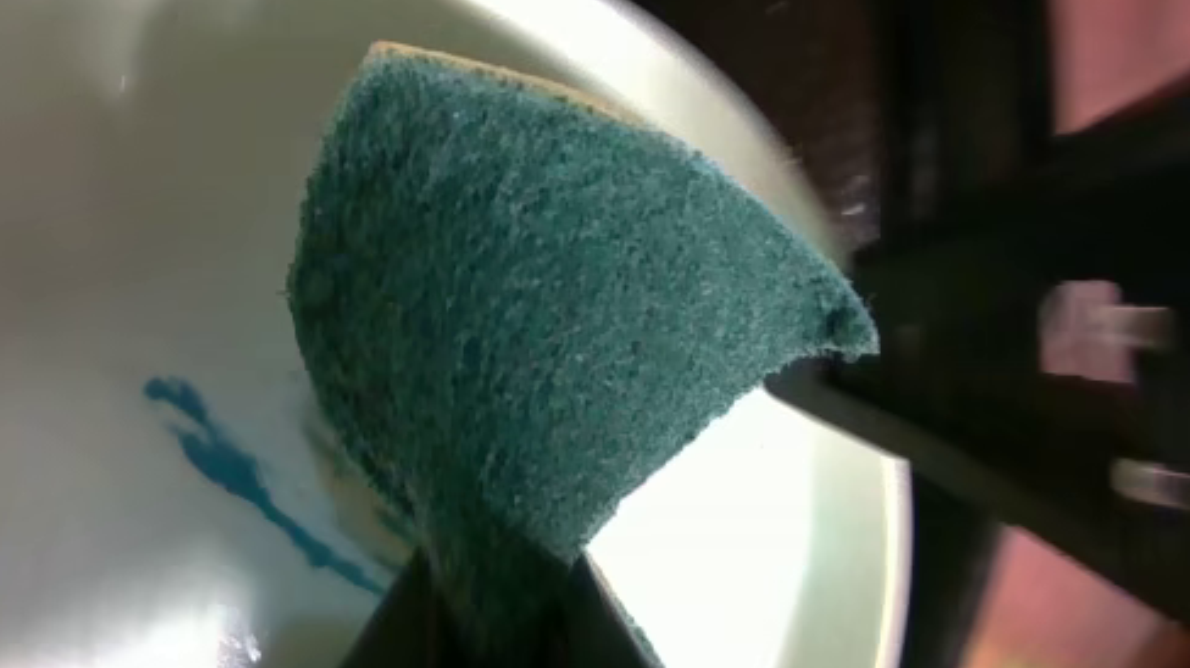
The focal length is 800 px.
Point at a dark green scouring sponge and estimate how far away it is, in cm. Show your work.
Position in the image: (552, 288)
Opposite edges: (347, 94), (659, 466)
Apparent size = sqrt((659 - 347)**2 + (466 - 94)**2) = 486 px
Real size ~ 5.3 cm
Distance from the camera = focal length * real size / apparent size = 800 * 5.3 / 486 = 8.7 cm
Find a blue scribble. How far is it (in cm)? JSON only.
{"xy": [223, 461], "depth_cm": 11.3}
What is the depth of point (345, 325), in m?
0.087
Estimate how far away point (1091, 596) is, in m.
0.210
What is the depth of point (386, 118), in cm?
8.6
